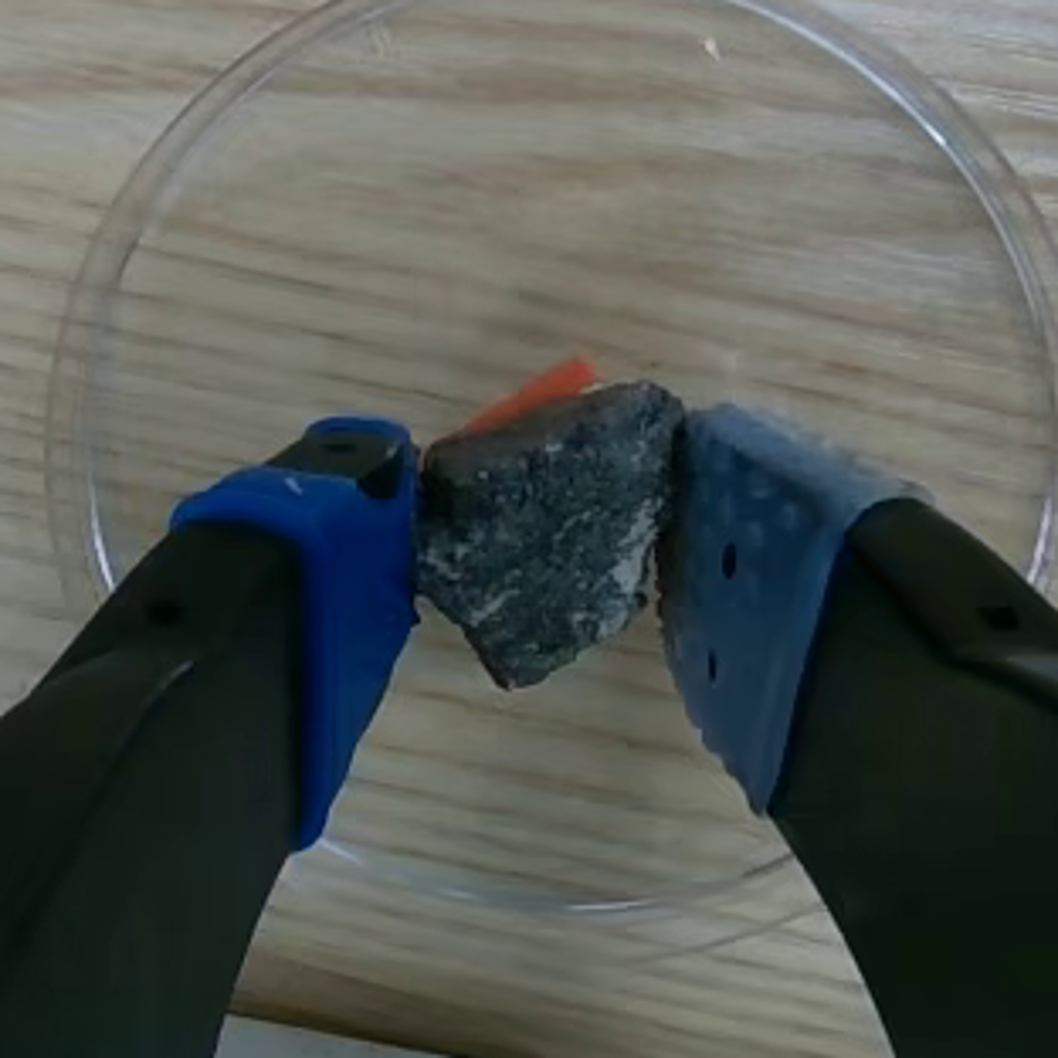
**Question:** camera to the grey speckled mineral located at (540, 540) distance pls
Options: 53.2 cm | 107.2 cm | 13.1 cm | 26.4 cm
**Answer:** 13.1 cm

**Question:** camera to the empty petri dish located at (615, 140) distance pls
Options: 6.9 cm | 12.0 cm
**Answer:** 12.0 cm

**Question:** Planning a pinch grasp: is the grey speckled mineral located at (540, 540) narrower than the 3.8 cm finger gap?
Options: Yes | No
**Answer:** Yes

